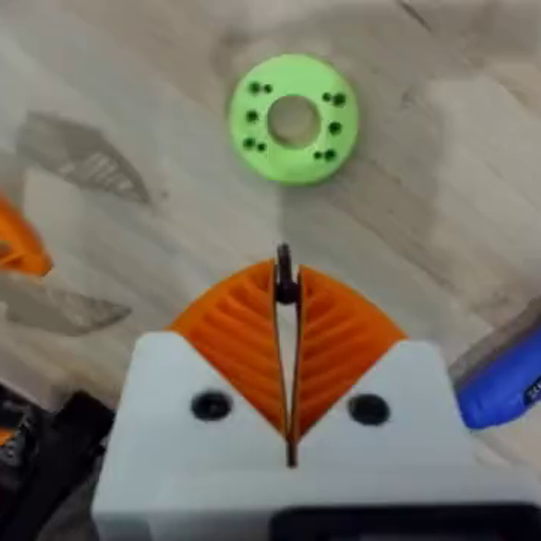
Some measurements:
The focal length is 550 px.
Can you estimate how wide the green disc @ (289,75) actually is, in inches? 4 inches
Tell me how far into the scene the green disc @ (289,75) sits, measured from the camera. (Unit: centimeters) 37 centimeters
